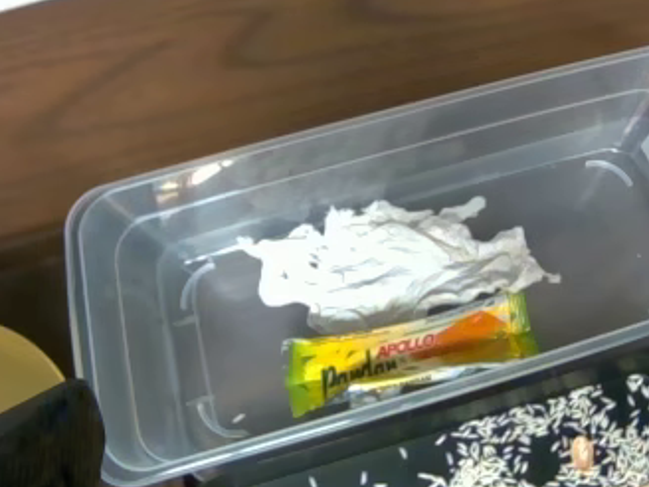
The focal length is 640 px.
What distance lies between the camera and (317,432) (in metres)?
0.304

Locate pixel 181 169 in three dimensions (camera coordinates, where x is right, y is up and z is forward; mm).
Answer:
(-66, 35, 313)

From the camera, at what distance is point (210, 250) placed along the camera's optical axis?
1.278 feet

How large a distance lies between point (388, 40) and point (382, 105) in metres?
0.053

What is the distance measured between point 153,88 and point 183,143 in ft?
0.162

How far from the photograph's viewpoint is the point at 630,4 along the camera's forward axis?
433mm

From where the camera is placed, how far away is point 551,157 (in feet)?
1.258

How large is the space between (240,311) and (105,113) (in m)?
0.171

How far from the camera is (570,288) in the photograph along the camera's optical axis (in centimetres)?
36.7

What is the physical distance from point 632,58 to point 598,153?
3.49 inches

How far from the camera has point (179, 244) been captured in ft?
1.223

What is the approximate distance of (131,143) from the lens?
43.8 centimetres

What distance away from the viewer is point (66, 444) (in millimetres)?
93

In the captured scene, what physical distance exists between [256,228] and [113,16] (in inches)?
8.28

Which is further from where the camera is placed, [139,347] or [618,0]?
[618,0]

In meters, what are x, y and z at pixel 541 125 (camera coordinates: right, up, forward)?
(0.123, 0.067, 0.349)

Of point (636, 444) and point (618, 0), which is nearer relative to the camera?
point (636, 444)

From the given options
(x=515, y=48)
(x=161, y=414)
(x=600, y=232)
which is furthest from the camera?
(x=515, y=48)

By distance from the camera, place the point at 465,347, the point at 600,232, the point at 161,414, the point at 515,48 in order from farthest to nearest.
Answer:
the point at 515,48, the point at 600,232, the point at 465,347, the point at 161,414

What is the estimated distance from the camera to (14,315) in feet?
1.334

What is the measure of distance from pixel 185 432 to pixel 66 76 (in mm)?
261

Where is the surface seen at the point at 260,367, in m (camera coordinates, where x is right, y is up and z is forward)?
(-0.035, -0.069, 0.374)
